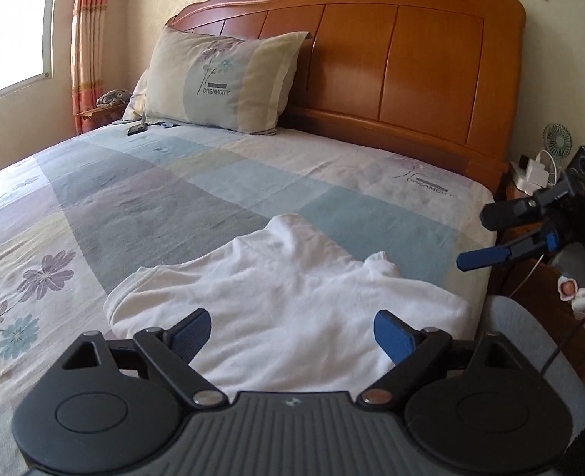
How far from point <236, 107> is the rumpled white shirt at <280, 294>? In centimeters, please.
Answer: 72.7
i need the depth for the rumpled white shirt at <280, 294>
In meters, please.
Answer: 0.235
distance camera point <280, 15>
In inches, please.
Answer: 32.8
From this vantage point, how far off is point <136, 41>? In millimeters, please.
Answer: 1619
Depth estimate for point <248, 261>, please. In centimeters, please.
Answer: 26.4
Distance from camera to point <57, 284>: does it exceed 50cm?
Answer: no
